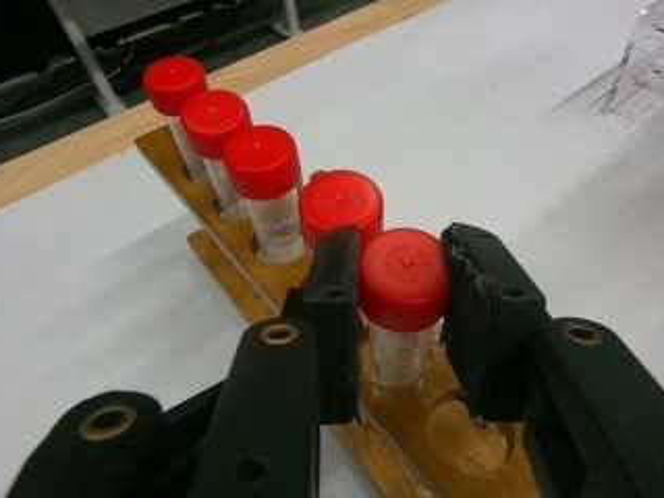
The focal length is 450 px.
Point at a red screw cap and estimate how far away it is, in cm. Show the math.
Pixel: (262, 160)
Opposite edges: (227, 170), (297, 156)
Size in pixels = √((297 - 227)² + (170 - 156)²) = 71 px
Real size ≈ 2.0 cm
Distance = focal length · real size / size in pixels = 450 · 2.0 / 71 = 12.7 cm
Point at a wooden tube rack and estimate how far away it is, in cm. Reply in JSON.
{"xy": [430, 453], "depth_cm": 11.6}
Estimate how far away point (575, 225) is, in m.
0.273
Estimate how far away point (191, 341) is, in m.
0.239
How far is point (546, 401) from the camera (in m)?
0.068
